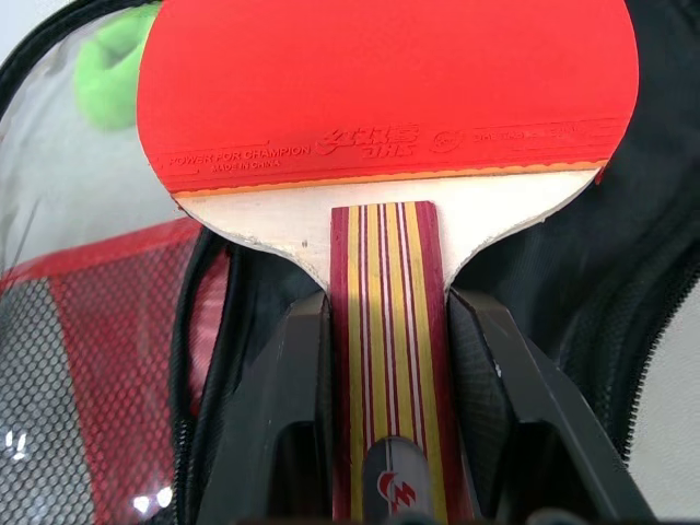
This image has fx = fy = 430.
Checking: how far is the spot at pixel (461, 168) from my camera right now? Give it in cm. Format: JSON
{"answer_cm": 10.3}
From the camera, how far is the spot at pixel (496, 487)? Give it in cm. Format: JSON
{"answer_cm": 6.4}
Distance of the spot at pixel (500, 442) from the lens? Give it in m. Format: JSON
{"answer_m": 0.062}
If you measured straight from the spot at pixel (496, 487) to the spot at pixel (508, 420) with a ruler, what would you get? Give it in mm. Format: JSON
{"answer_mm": 12}
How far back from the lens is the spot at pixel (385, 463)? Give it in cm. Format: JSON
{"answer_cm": 7.4}
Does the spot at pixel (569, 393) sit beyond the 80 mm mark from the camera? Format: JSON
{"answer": false}
